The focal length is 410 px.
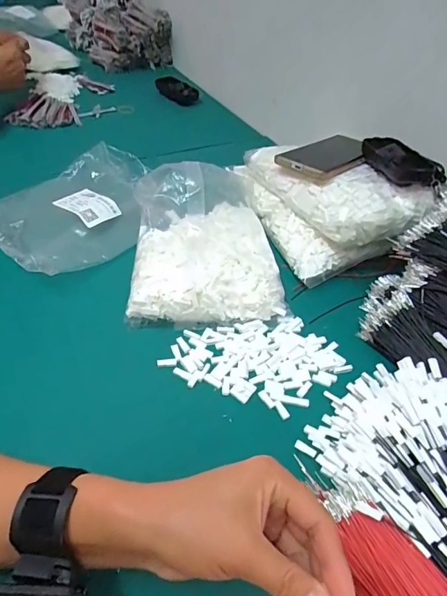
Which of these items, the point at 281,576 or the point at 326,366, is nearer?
the point at 281,576

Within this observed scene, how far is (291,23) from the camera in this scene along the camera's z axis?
4.424 feet

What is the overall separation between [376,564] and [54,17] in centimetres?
144.0

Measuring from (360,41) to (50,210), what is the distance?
4.829ft

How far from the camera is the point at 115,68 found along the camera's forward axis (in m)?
1.068

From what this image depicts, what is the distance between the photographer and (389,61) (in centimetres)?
161.7

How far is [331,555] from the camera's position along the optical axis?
22.1cm

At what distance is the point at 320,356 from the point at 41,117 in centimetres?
69.4

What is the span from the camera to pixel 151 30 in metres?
1.026

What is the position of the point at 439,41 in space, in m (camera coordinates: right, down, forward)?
(0.861, -1.023, 1.625)

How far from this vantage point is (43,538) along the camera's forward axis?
0.792ft

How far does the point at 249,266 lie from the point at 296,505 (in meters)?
0.284

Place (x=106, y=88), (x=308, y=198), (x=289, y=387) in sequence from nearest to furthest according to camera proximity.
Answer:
(x=289, y=387) < (x=308, y=198) < (x=106, y=88)

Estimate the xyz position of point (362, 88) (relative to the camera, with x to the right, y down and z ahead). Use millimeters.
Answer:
(558, -838, 1634)

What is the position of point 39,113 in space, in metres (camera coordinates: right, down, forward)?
(-0.349, -0.349, 0.773)

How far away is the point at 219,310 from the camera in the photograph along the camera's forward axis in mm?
442

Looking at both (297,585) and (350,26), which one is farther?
(350,26)

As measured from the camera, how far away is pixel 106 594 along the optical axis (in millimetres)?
278

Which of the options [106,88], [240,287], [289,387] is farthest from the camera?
[106,88]

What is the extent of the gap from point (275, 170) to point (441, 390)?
0.336m

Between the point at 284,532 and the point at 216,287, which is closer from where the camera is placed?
the point at 284,532

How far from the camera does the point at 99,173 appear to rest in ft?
2.012

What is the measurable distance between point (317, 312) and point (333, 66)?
1404 mm
